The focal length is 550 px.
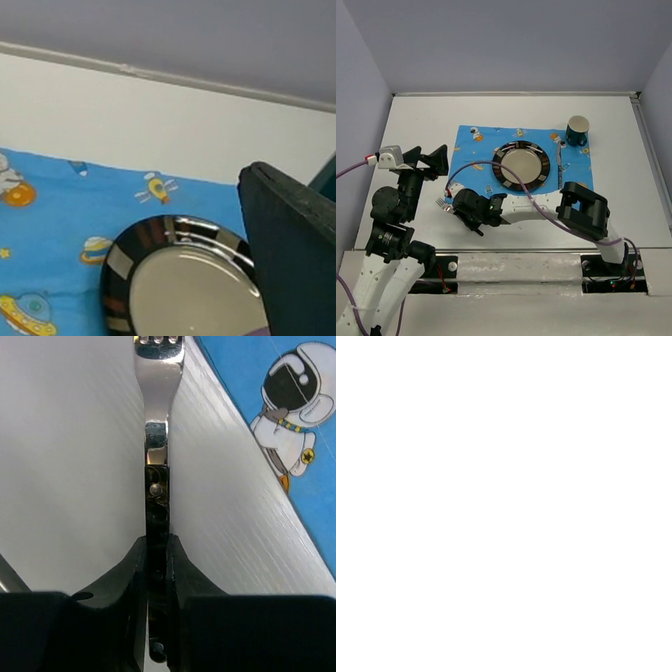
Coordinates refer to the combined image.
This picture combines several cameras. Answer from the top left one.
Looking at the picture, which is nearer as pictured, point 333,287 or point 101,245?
point 333,287

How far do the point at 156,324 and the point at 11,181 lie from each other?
0.661 ft

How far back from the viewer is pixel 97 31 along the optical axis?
75.0 centimetres

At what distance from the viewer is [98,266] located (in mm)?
536

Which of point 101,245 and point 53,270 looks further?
point 101,245

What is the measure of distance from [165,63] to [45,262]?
0.418m

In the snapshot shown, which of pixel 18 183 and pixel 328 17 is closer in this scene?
pixel 18 183

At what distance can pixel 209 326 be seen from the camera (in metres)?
0.541

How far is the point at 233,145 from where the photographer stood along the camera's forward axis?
2.552 feet

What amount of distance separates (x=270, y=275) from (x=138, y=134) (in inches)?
22.82

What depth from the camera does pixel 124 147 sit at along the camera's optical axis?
2.221 ft

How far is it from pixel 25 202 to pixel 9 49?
266 millimetres

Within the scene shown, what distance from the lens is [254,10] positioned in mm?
793

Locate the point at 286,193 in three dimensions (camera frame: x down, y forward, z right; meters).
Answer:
(0.005, 0.120, 0.025)

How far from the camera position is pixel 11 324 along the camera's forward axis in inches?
18.05

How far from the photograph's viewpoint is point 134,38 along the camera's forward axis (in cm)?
77.8

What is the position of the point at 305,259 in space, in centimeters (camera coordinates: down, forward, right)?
(1.7, 10.8, 2.6)

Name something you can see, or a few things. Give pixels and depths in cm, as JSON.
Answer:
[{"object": "plate", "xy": [197, 304], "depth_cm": 55.2}]
